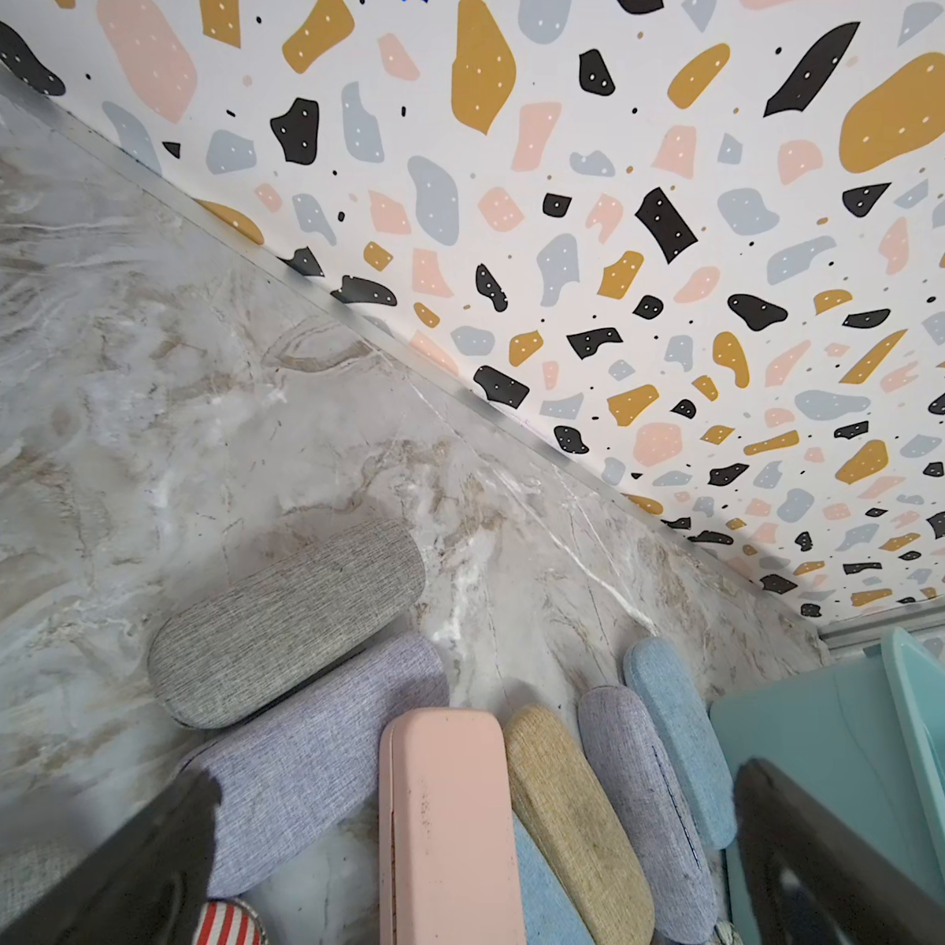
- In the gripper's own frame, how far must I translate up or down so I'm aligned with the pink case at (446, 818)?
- down: 16.0 cm
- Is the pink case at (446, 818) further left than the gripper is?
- yes
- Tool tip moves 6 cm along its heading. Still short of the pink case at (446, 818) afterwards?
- yes
